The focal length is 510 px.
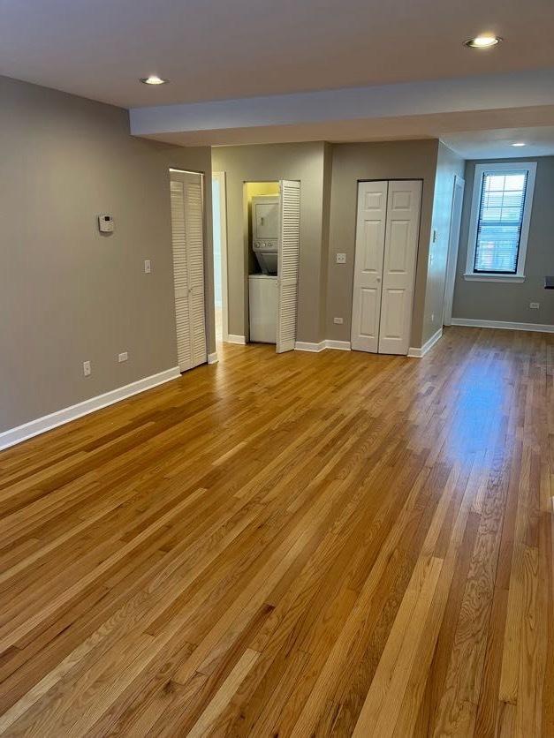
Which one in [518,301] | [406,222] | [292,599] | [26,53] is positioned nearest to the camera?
[292,599]

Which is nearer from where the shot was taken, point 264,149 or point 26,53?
point 26,53

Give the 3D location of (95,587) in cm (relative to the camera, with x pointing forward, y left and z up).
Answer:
(229, 81, -98)

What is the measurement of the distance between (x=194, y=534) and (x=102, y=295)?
97.8 inches

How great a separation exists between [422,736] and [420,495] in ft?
5.22

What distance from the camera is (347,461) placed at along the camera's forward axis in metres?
3.55

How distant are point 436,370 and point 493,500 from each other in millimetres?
2978

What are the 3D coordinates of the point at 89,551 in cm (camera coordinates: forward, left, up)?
(254, 93, -91)

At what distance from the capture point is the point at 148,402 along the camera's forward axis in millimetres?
4676

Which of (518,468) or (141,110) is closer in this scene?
(518,468)

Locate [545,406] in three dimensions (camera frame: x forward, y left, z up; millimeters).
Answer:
(4656, -2442, -341)

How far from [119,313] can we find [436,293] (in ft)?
14.4

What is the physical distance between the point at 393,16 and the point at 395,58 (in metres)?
0.63

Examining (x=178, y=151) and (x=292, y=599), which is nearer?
(x=292, y=599)

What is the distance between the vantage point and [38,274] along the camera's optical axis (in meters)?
3.74

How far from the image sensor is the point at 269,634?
203cm

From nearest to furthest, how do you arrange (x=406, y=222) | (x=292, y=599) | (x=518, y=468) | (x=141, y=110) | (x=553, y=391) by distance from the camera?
(x=292, y=599) < (x=518, y=468) < (x=141, y=110) < (x=553, y=391) < (x=406, y=222)

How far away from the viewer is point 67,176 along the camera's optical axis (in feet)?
12.8

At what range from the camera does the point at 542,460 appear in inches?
141

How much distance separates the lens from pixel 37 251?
372 centimetres

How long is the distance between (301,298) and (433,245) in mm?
1754

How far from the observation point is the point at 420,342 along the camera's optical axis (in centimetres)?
642

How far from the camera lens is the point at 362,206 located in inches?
246
